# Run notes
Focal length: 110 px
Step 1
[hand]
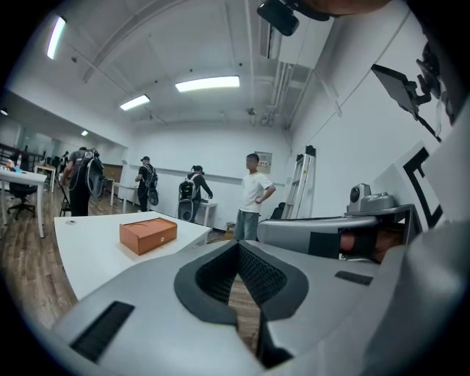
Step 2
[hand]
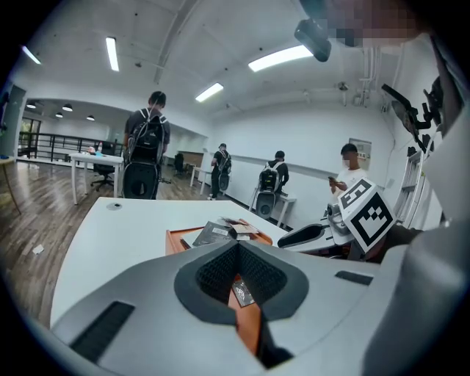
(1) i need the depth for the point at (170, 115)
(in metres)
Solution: 3.17
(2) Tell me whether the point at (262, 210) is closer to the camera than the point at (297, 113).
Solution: yep
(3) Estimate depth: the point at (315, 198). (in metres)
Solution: 2.04
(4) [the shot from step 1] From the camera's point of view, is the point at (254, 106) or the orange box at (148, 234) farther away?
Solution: point at (254, 106)
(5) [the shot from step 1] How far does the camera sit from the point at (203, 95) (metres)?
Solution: 2.23
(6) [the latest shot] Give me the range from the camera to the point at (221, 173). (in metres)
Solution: 2.81
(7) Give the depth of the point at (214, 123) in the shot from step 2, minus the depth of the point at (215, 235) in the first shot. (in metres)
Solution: 1.83
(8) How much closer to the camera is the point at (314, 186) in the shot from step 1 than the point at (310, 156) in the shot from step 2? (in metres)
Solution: 0.66
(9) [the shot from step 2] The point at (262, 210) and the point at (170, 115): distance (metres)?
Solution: 4.23
